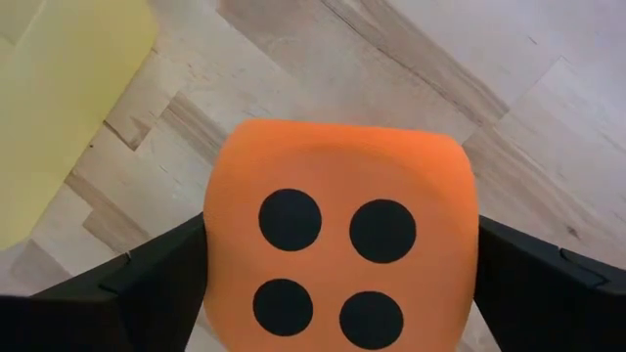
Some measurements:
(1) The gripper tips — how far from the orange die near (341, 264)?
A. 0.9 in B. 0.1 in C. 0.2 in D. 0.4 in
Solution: A. 0.9 in
